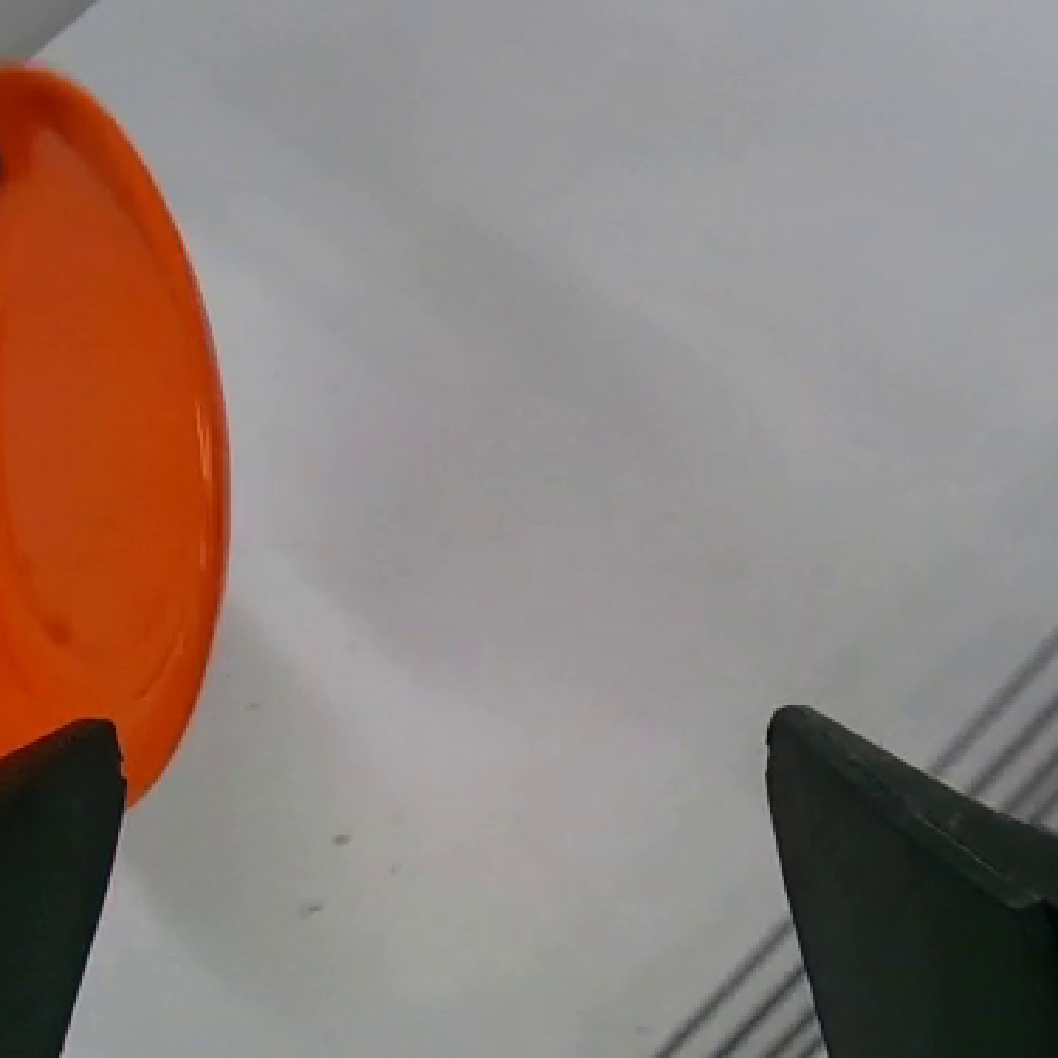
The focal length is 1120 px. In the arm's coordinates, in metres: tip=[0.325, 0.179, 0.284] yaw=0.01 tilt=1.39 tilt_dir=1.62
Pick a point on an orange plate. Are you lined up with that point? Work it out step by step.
Orange plate: pixel (46, 382)
Spot straight below the gripper: (650, 1018)
Offset right in the image ≈ -0.095 m
Offset up in the image ≈ 0.100 m
Image right, in the arm's axes = (cos(yaw), sin(yaw)) = (cos(0.01), sin(0.01)) = (1.000, 0.010)
Image up, in the arm's axes = (-sin(yaw), cos(yaw)) = (-0.010, 1.000)
Move = offset right × image right + offset up × image up = -0.095 × (1.000, 0.010) + 0.100 × (-0.010, 1.000) = (-0.096, 0.099) m
New position = tip + move = (0.325, 0.179) + (-0.096, 0.099) = (0.229, 0.278) m
Length of the move = √((-0.096)² + 0.099²) = 0.138 m
Lined up (within 0.02 m)? 0.138 ≥ 0.02, so no
